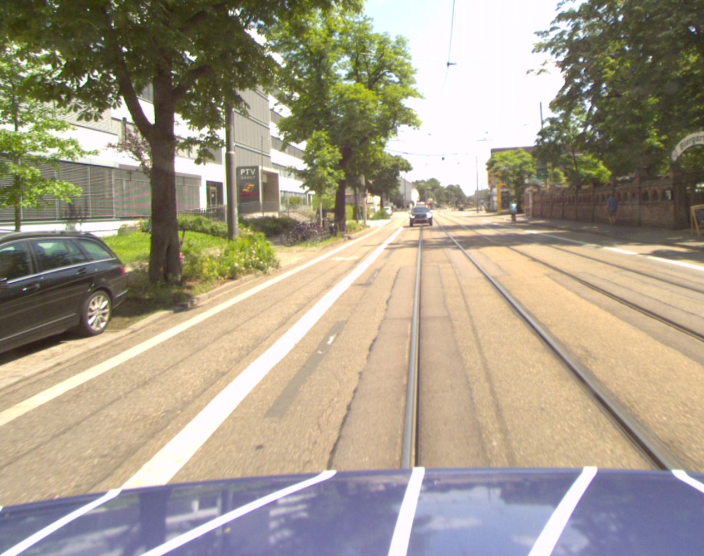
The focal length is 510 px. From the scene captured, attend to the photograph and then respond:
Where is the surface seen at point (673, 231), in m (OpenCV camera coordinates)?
(13.80, -1.93, 19.89)

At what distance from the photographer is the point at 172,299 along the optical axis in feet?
32.9

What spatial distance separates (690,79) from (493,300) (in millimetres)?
19082

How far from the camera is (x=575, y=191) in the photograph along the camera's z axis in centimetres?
3365

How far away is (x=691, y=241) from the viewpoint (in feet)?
52.1

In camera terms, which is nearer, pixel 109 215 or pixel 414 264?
pixel 414 264

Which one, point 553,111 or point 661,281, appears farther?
point 553,111

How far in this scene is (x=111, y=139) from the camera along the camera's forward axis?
86.0ft

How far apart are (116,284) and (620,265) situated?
34.3 ft

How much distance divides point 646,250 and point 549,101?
31240 mm

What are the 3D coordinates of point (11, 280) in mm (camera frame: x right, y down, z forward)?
(-3725, -27, 6304)

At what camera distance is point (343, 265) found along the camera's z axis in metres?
15.3

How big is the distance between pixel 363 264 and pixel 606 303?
27.7 feet

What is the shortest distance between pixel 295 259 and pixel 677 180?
16.3 m

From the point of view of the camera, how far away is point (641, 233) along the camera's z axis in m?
20.5

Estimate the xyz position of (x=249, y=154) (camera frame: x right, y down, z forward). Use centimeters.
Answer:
(-937, -1190, 4903)

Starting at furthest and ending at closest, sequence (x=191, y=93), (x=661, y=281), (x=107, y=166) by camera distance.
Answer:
(x=107, y=166) > (x=191, y=93) > (x=661, y=281)

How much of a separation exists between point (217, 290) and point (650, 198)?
68.6 ft

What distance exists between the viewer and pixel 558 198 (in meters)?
39.2

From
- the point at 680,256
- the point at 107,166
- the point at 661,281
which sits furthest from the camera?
the point at 107,166

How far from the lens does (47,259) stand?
22.3 ft

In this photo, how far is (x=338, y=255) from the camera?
18396 millimetres

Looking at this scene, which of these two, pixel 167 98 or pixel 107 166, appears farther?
pixel 107 166
